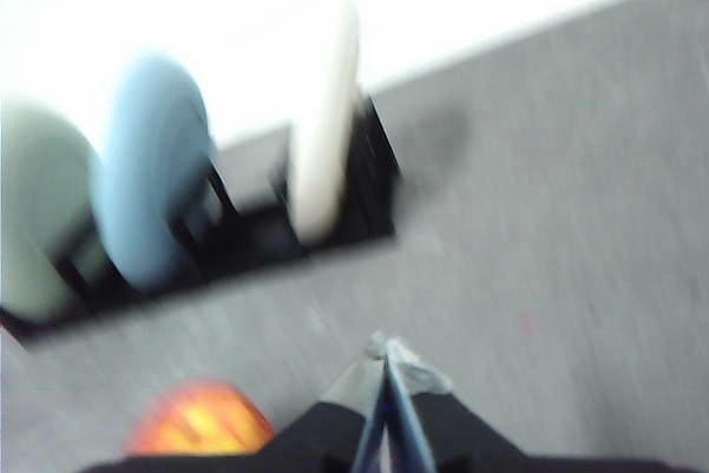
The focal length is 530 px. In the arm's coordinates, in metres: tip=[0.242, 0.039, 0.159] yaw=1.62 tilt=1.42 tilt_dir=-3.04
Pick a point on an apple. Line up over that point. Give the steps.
Apple: at (199, 420)
Spot straight below the gripper: below the image
Offset right in the image ≈ -0.124 m
Offset up in the image ≈ 0.082 m
Image right, in the arm's axes = (cos(yaw), sin(yaw)) = (cos(1.62), sin(1.62)) = (-0.049, 0.999)
Image up, in the arm's axes = (-sin(yaw), cos(yaw)) = (-0.999, -0.049)
Move = offset right · image right + offset up · image up = -0.124 · (-0.049, 0.999) + 0.082 · (-0.999, -0.049) = (-0.076, -0.128) m
New position = tip + move = (0.242, 0.039) + (-0.076, -0.128) = (0.166, -0.089) m
Distance to move = √((-0.076)² + (-0.128)²) = 0.149 m
Lined up to begin with (within 0.02 m)? 0.149 ≥ 0.02, so no
